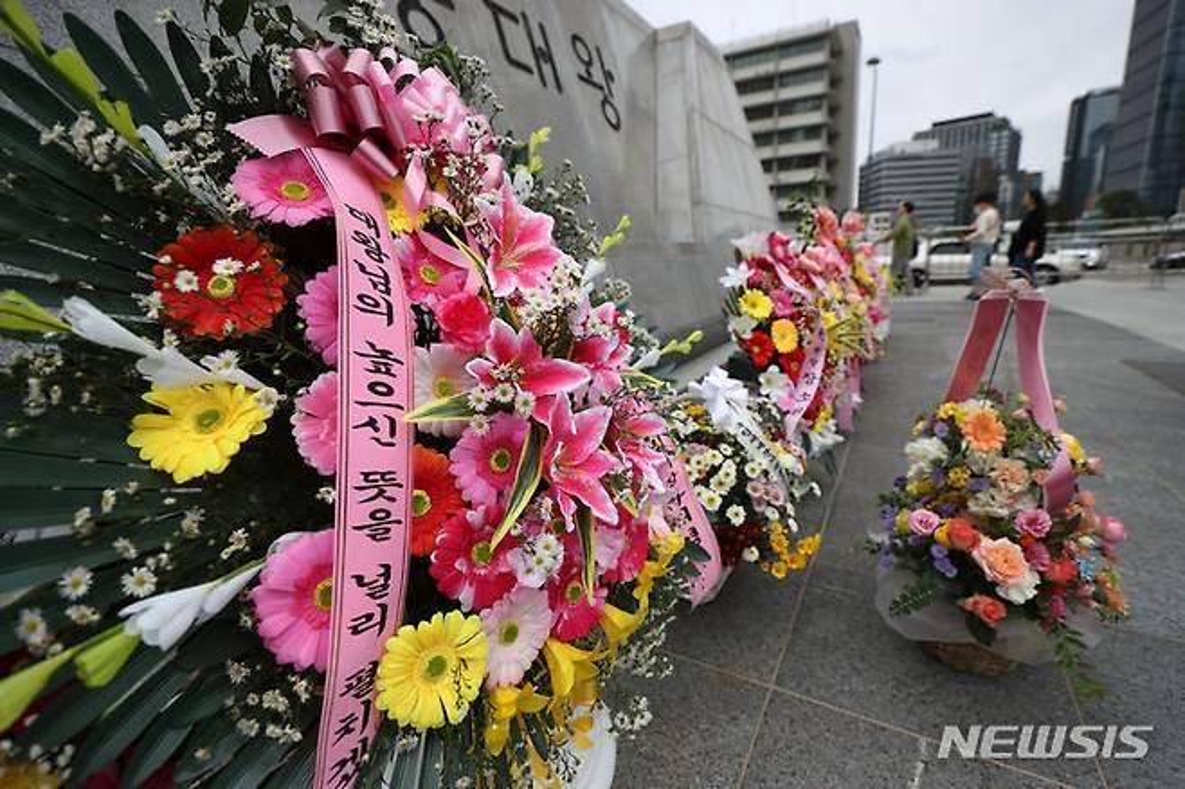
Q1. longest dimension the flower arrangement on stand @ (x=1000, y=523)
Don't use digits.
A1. two feet

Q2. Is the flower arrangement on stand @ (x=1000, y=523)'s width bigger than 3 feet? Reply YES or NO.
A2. NO

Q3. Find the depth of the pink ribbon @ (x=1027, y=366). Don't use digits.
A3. four feet

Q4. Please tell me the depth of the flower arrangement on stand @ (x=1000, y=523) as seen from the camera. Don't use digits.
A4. four feet

